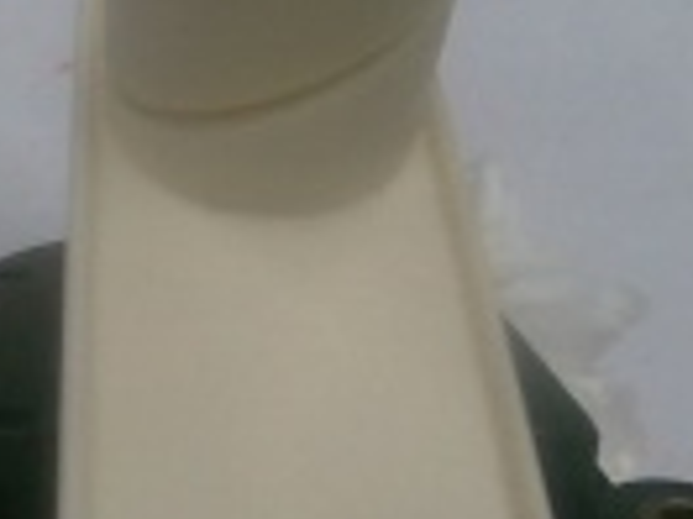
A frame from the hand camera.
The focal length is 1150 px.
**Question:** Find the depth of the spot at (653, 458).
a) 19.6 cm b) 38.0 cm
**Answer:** a)

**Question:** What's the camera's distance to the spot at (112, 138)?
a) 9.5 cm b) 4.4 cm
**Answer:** a)

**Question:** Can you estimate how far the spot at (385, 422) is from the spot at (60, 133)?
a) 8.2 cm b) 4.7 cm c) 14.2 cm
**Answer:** c)

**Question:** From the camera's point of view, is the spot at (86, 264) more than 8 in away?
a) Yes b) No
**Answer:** b)

